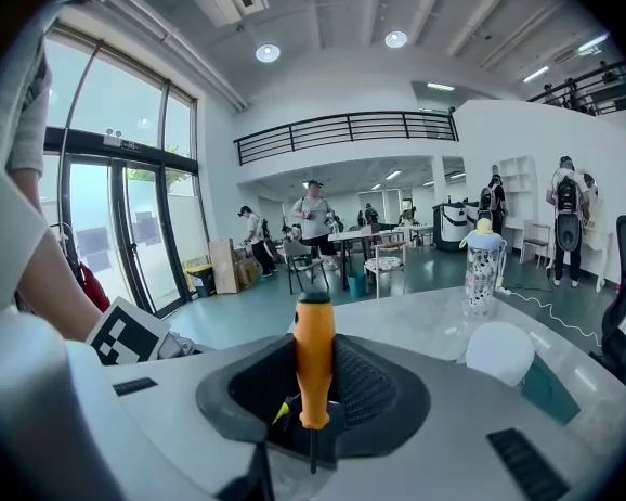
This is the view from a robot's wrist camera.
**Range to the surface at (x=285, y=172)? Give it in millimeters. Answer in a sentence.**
The surface at (x=285, y=172) appears at a camera distance of 4118 millimeters.

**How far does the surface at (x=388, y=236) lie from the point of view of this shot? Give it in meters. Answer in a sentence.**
The depth of the surface at (x=388, y=236) is 4.325 meters.

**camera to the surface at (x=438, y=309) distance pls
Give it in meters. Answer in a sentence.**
The surface at (x=438, y=309) appears at a camera distance of 0.382 meters.

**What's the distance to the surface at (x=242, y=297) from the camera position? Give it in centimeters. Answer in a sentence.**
Measured from the camera, the surface at (x=242, y=297) is 251.7 centimeters away.

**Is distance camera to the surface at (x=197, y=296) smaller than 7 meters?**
yep

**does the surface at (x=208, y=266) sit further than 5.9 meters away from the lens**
nope

